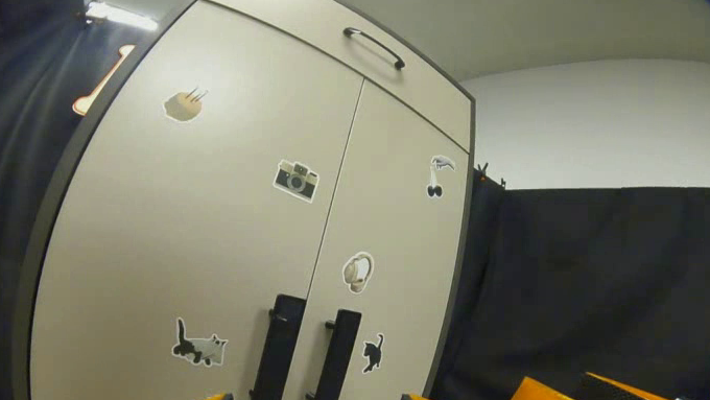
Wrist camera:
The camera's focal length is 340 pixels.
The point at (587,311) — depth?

67.6 centimetres

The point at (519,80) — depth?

244.9 centimetres

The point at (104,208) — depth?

21.6 centimetres

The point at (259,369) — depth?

24.4 centimetres

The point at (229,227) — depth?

28.5 centimetres

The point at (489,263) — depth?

94.5 centimetres

